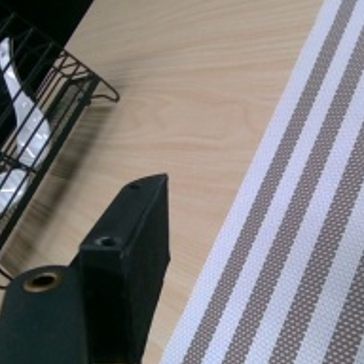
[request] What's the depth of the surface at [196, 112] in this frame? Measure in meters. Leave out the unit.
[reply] 0.298
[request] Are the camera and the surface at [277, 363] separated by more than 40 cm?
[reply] No
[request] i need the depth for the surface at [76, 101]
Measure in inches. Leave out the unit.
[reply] 16.7
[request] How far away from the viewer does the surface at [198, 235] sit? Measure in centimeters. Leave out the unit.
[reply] 23.6
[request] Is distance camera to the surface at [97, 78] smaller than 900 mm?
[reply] Yes
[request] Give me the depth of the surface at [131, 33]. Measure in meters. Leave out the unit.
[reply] 0.477
